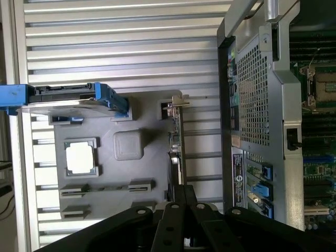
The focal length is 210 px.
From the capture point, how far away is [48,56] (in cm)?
35.5

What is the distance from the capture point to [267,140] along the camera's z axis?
211 mm

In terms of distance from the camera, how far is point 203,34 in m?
0.35

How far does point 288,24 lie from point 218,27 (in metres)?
0.17

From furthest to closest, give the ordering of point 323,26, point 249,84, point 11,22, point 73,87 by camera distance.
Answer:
point 11,22, point 323,26, point 249,84, point 73,87

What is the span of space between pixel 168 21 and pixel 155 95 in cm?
12.8

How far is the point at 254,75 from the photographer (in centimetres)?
23.6

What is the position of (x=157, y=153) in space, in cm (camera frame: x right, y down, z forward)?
(-1.8, 4.3, 35.1)

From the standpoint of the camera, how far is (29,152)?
0.35m

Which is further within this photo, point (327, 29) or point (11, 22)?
point (11, 22)

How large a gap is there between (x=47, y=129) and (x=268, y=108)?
1.124 feet

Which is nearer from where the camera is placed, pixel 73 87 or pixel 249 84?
pixel 73 87

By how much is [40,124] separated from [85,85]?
0.21 meters

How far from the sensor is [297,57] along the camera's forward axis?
32.8 centimetres

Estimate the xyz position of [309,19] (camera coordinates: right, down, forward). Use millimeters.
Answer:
(209, -160, 301)

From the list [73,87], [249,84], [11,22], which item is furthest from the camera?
[11,22]

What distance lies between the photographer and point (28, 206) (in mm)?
362

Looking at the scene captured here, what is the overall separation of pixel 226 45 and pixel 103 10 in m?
0.22

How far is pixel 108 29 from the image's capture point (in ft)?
1.16

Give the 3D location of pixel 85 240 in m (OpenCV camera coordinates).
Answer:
(-0.031, 0.043, 0.078)

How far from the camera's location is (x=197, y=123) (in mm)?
356

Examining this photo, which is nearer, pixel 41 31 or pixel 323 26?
pixel 323 26

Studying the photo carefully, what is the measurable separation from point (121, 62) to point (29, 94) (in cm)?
18.6
